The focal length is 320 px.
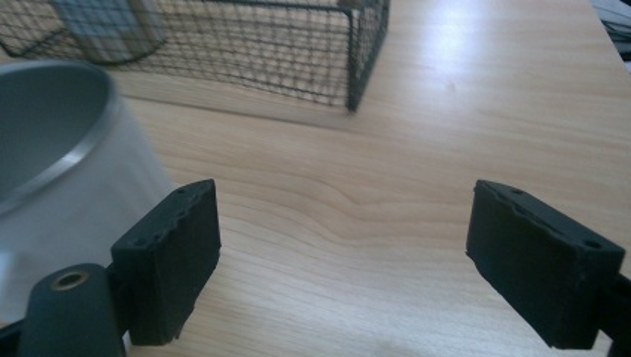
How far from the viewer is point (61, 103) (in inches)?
5.43

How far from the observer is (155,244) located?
0.061 m

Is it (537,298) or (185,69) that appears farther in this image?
(185,69)

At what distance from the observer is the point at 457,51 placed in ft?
0.991

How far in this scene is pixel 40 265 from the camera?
0.329 feet

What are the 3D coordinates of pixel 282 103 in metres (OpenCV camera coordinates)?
(-0.027, -0.062, 0.268)

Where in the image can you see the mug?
(51, 162)

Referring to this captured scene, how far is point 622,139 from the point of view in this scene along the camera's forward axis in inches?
8.66

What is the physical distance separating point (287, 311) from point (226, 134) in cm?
14.3

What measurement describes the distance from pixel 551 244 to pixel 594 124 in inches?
9.17

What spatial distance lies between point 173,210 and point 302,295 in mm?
109

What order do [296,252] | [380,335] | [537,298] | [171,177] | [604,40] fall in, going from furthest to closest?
1. [604,40]
2. [171,177]
3. [296,252]
4. [380,335]
5. [537,298]

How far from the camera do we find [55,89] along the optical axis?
0.135m

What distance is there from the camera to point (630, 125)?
8.95 inches

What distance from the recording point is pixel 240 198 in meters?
0.207

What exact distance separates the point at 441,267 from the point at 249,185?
0.413 feet

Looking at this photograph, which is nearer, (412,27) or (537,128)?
(537,128)

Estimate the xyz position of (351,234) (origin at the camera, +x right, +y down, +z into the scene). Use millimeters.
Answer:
(21, 32, 186)
